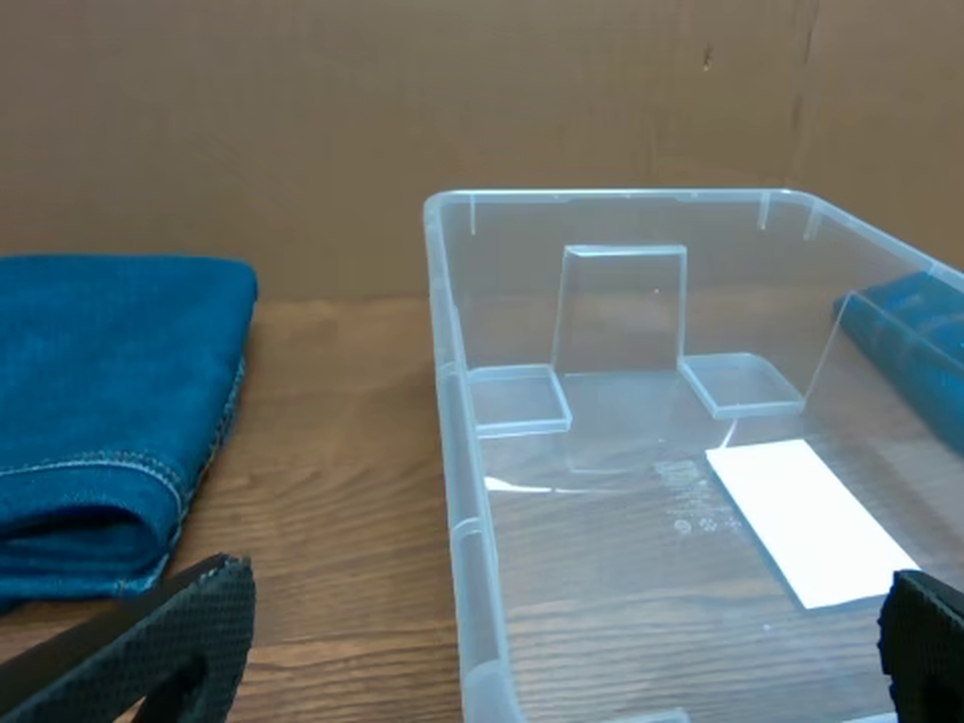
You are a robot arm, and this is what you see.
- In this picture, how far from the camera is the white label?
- 34.0 centimetres.
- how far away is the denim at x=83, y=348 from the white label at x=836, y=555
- 44.5 centimetres.
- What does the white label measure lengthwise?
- 11.8 centimetres.
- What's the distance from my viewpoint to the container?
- 48.6 centimetres.
